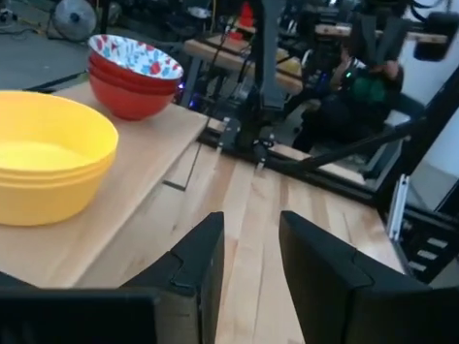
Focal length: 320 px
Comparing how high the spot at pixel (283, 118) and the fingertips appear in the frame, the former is higher.
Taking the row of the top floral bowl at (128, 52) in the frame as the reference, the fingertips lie below it.
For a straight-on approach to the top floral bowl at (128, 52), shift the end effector 147 mm to the left and 63 mm up.
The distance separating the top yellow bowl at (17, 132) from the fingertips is 241 mm.
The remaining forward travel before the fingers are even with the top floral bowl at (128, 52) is 369 mm.
